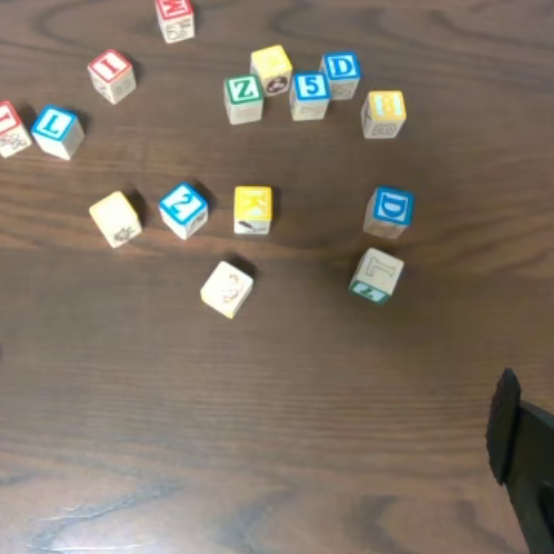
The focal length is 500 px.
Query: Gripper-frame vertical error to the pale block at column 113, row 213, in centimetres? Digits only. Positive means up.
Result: -5.2
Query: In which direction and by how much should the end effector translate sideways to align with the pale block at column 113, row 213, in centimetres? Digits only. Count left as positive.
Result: +9.6
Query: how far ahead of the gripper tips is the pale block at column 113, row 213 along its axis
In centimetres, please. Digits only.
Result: 31.7
